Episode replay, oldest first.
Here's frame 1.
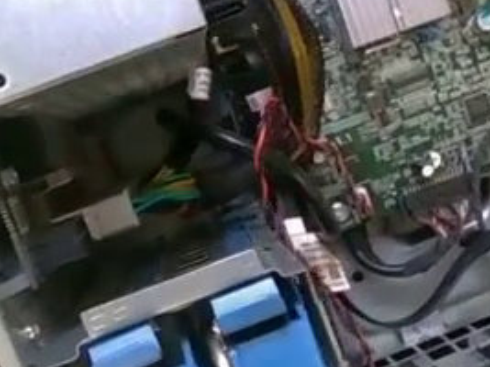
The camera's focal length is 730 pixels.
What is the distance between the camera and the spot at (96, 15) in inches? It's about 6.2 in away.
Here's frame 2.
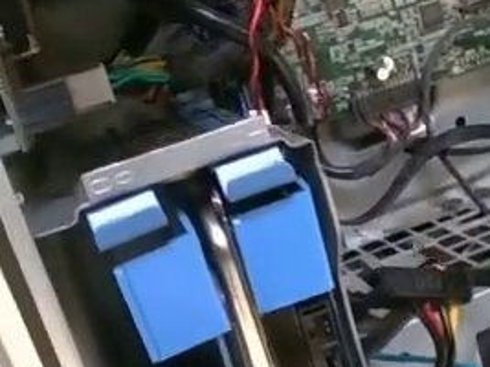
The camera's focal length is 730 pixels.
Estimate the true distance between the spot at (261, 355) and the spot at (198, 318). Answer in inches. Estimated: 0.9 in.
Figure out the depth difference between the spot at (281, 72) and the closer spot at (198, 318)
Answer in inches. It's 2.3 in farther away.
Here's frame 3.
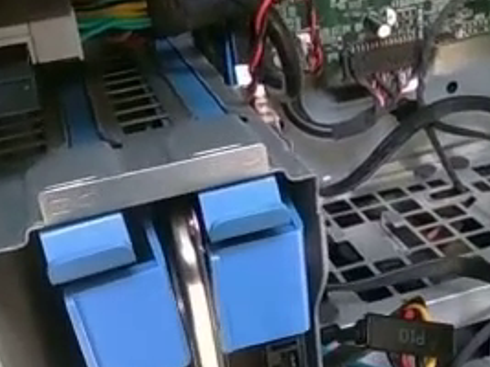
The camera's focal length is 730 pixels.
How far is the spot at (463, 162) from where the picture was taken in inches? 13.2 in from the camera.
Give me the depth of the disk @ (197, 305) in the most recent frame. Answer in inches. It's roughly 6.3 in from the lens.
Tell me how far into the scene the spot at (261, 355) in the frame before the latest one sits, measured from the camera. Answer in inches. 7.4 in, roughly.
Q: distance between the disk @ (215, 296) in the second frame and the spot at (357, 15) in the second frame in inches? It's about 7.1 in.
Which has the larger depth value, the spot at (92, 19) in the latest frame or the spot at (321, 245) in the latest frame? The spot at (92, 19) in the latest frame, by depth.
